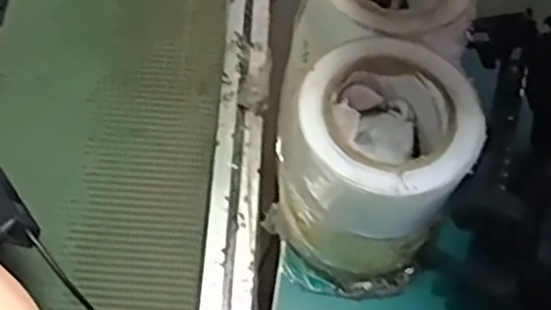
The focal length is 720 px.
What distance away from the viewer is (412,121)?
1.664 feet

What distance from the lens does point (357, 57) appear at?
47.2 centimetres

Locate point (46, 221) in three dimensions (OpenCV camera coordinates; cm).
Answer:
(-18.6, 5.4, 58.0)

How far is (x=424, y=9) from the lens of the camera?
49.3 centimetres

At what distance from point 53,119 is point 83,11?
0.376 ft

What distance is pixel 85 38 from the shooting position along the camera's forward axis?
660 mm

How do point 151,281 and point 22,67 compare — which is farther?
point 22,67

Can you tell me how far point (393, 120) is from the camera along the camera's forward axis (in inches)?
19.96

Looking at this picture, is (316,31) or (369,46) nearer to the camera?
(369,46)

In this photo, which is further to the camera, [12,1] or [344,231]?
[12,1]

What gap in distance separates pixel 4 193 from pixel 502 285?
333 mm

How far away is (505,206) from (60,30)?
0.433 m

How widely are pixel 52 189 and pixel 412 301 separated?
306 millimetres

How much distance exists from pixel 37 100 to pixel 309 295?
0.295m

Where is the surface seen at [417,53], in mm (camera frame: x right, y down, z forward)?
(94, -67, 479)

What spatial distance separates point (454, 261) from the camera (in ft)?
1.916

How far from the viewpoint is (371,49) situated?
18.71 inches

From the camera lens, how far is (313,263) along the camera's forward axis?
558 millimetres

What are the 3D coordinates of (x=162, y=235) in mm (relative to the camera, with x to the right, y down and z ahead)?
(-93, 67, 593)

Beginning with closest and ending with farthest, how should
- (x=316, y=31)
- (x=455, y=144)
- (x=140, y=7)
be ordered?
(x=455, y=144), (x=316, y=31), (x=140, y=7)

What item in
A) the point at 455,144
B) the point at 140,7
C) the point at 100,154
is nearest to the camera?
the point at 455,144

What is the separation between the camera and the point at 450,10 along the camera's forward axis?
49.6 centimetres

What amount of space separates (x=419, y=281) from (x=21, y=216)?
306 mm
